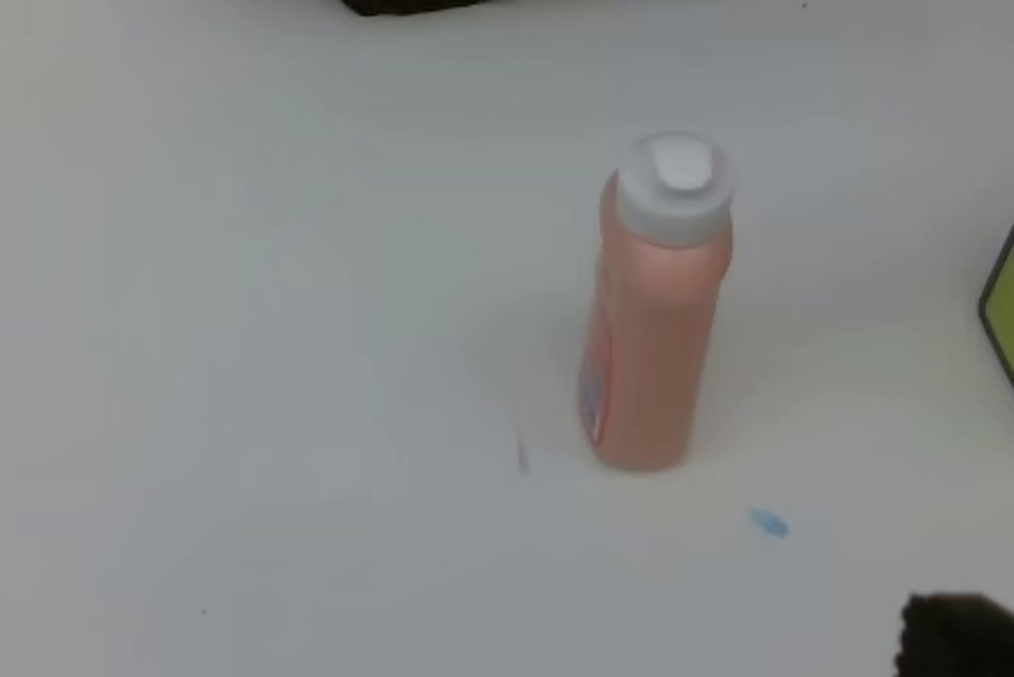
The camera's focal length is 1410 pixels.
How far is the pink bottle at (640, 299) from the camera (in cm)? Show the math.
Actual size ≈ 3.1 cm
Endpoints: (597, 294), (714, 308)
Size in pixels = sqrt((714 - 597)^2 + (308 - 294)^2) = 118 px
Depth = focal length * actual size / size in pixels = 1410 * 3.1 / 118 = 37.0 cm
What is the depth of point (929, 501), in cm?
41.6
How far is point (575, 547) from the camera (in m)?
0.41
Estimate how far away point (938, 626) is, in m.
0.11
